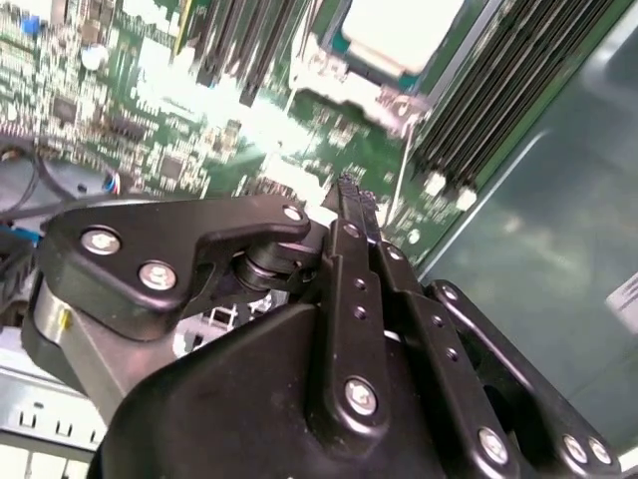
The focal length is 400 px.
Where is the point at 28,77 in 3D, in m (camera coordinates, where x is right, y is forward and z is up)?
(-0.143, 0.193, 0.079)

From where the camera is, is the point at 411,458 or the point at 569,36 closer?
the point at 411,458

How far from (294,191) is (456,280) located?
0.10m

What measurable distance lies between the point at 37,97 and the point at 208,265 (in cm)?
17.3

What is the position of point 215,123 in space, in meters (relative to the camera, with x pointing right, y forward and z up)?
(-0.053, 0.206, 0.060)

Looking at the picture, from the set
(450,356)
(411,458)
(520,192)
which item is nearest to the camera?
(411,458)

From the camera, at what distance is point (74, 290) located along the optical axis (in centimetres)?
6.7

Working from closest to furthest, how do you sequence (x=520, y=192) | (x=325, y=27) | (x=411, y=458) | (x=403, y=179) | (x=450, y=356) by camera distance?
1. (x=411, y=458)
2. (x=450, y=356)
3. (x=325, y=27)
4. (x=520, y=192)
5. (x=403, y=179)

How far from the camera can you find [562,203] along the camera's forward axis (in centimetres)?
17.1

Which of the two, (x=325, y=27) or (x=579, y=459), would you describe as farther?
(x=325, y=27)

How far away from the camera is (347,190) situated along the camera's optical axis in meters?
0.16

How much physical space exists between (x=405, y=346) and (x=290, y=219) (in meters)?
0.04

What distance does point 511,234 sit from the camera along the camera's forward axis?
0.636 ft

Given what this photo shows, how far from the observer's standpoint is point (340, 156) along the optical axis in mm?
216

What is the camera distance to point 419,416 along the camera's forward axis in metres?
0.07

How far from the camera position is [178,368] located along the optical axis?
0.06 metres

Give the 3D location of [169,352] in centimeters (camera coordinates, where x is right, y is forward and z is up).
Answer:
(-2.7, 7.1, -2.1)

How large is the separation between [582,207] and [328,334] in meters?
0.14

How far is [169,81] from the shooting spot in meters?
0.19

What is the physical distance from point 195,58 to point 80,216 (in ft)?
0.43

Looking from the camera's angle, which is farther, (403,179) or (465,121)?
(403,179)

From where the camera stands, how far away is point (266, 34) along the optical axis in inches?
7.09

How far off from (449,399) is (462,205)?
15.7cm
